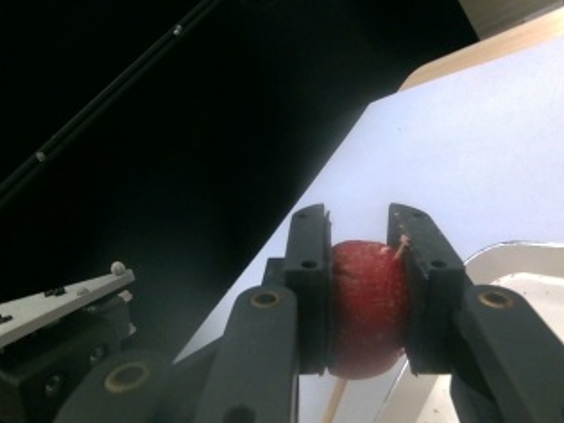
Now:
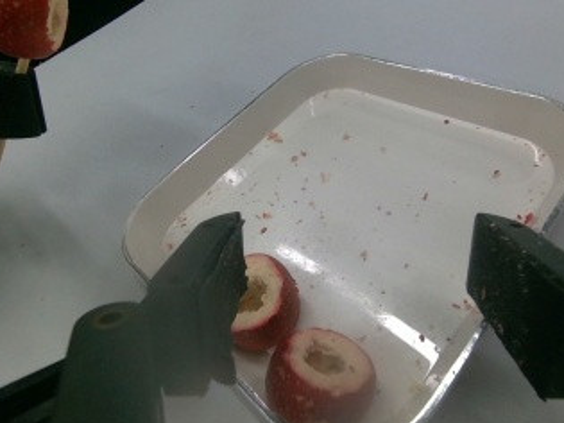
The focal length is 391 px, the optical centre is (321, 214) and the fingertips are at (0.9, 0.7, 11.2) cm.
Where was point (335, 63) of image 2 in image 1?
[498, 252]
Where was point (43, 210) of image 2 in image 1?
out of view
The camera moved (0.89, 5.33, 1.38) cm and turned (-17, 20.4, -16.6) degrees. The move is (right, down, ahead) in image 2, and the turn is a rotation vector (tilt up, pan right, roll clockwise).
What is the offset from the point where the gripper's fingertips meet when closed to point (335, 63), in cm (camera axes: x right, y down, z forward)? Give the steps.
In image 1: (498, 252)
Lens distortion: small
Without the rotation = (498, 252) rotated by (17, -20.4, 16.6) degrees = (349, 163)
Parallax in y = 163 - 63 = 100 px
Pixels from centre = 163 - 214 = -51 px
Depth = (focal length × move down - pixels from centre × move ahead) / parallax = (391 × 5.33 - (-51) × 1.38) / 100 = (2084.03 - (-70.38)) / 100 = 2154.41 / 100 = 21.5 cm
Right of the camera = (x - centre x) × depth / focal length = (335 - 321) × 21.5 / 391 = 0.8 cm
Down from the camera = (y - centre y) × depth / focal length = (63 - 214) × 21.5 / 391 = -8.3 cm
Offset = (right, down, depth) - fingertips = (0.8, -8.3, 21.5) - (0.9, 0.7, 11.2) = (-0.1, -9.0, 10.3) cm
Between the fingers? no
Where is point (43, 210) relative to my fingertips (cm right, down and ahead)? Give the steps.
In image 1: out of view, so can't triangulate
Depth ≈ 23.1 cm
Right of the camera ≈ -16.6 cm
Down from the camera ≈ -0.2 cm
Offset = (right, down, depth) - fingertips = (-16.6, -0.2, 23.1) - (0.9, 0.7, 11.2) = (-17.5, -0.9, 11.9) cm
Between the fingers? no
